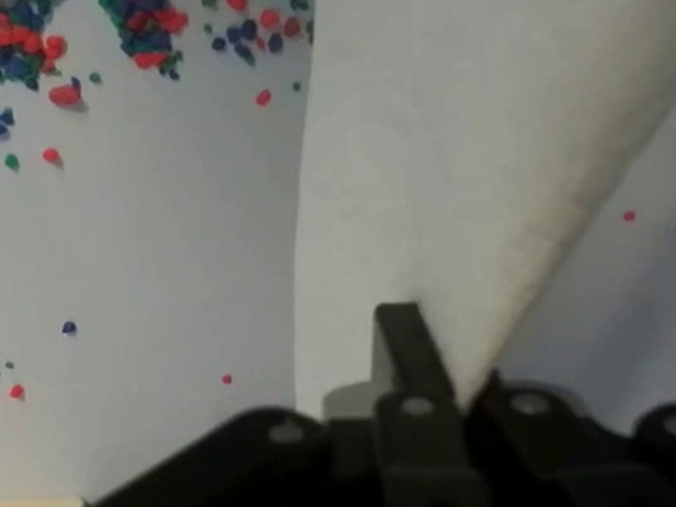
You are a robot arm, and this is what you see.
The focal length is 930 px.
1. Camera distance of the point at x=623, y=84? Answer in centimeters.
approx. 14.2 centimeters
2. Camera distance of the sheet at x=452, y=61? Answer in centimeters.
approx. 15.6 centimeters
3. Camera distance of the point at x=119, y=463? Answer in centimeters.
approx. 40.6 centimeters
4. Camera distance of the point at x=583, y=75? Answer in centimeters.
approx. 14.3 centimeters
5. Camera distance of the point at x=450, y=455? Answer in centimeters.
approx. 11.9 centimeters
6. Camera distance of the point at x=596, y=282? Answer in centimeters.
approx. 36.2 centimeters
